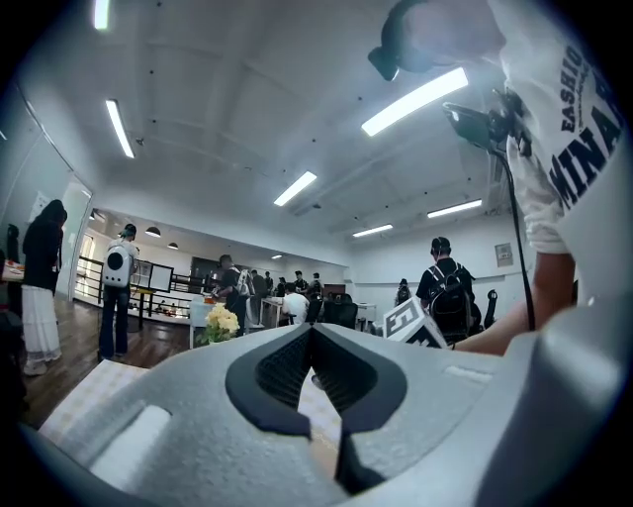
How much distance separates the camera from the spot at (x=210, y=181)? 280.4 centimetres
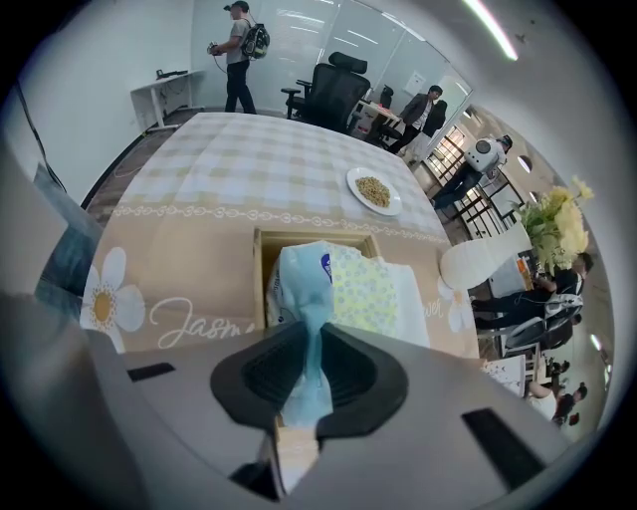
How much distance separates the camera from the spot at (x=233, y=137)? 28.0 centimetres
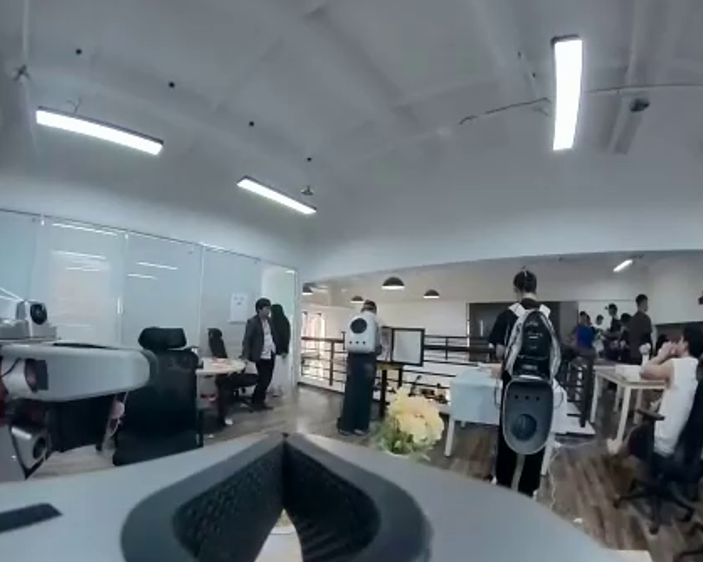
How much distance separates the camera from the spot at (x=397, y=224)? 372.9 centimetres
